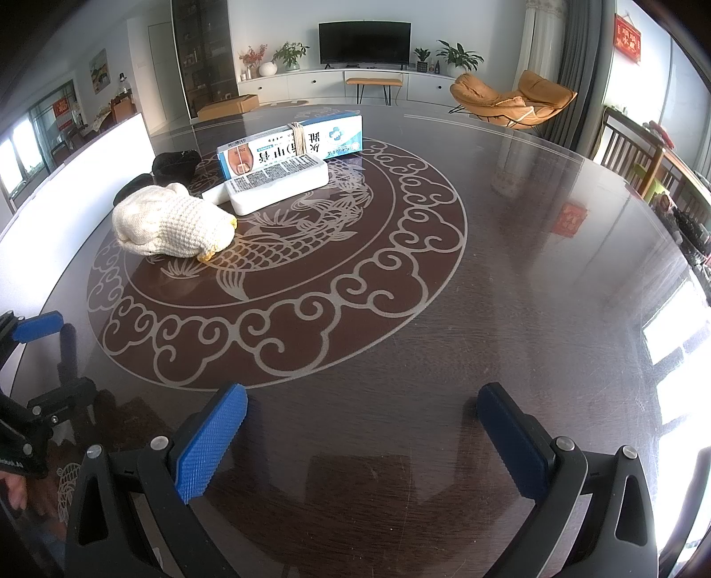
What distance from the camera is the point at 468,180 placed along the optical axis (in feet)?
0.784

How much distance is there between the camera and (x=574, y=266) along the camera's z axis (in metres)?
0.171

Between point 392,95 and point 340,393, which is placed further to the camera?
point 392,95

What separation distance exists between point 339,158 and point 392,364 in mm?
236

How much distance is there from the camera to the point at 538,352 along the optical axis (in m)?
0.131

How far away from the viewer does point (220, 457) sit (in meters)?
0.081

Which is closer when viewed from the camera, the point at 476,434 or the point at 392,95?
the point at 476,434

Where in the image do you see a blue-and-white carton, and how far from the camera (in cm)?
(289, 145), 22.7 cm

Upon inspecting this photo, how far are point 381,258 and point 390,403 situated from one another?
0.300 feet

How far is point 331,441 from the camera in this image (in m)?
0.109

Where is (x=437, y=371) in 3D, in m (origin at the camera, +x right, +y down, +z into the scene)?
(0.039, 0.032, 0.127)

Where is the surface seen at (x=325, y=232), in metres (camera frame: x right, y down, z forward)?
(-0.023, -0.053, 0.187)

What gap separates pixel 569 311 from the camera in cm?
14.6

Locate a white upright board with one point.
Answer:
(76, 160)

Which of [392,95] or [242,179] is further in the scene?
[392,95]

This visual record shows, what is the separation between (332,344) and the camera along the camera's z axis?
13.7cm

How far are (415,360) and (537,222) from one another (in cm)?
18.7

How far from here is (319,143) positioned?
0.242 m

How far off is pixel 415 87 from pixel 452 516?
9.699ft

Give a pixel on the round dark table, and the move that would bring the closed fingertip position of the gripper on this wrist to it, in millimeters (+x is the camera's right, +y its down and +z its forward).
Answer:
[511,289], offset (98, -48, 28)
